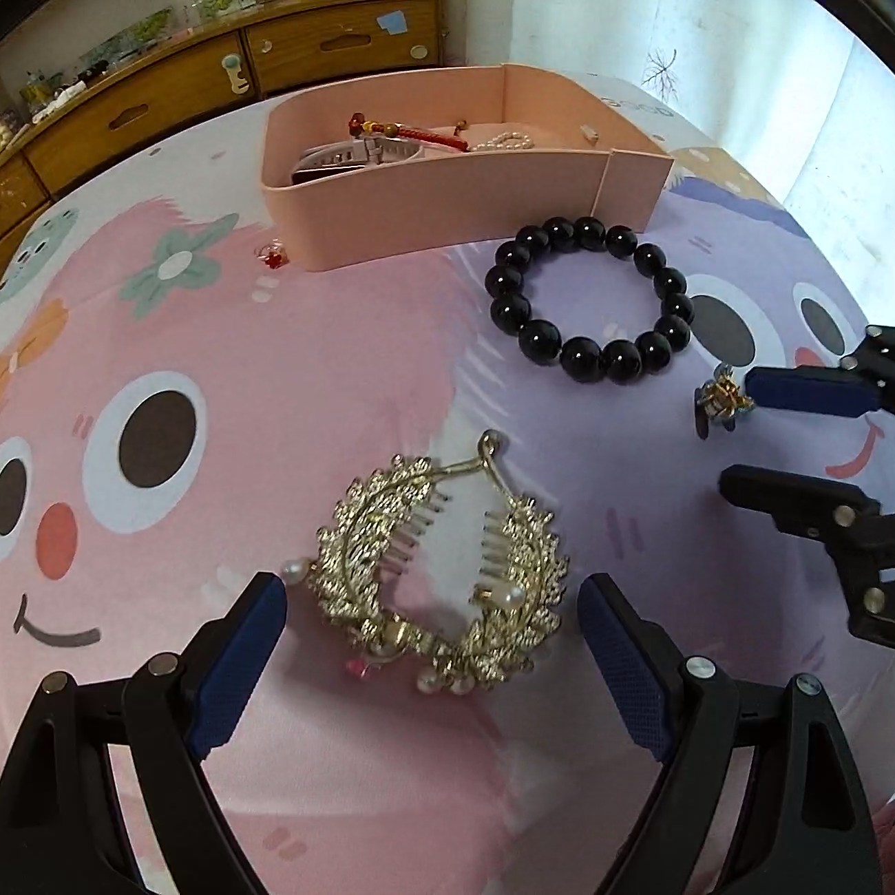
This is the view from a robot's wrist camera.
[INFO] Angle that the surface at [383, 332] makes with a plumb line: 90°
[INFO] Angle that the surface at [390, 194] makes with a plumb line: 1°
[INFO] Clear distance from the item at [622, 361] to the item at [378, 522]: 29mm
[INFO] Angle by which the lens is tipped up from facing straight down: 22°
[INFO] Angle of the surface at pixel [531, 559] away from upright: 81°
